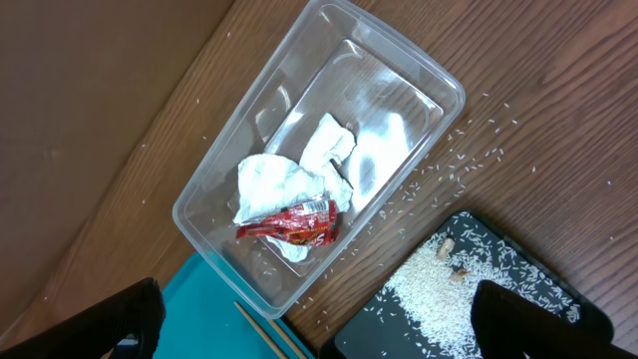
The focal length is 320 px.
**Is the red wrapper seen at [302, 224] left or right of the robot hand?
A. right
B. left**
B

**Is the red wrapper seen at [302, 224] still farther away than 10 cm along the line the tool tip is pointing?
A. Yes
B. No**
A

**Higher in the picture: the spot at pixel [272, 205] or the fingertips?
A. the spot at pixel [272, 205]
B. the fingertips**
A

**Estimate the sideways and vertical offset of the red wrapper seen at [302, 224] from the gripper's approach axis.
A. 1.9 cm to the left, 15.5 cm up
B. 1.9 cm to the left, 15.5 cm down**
B

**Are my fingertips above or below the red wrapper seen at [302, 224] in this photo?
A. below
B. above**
A

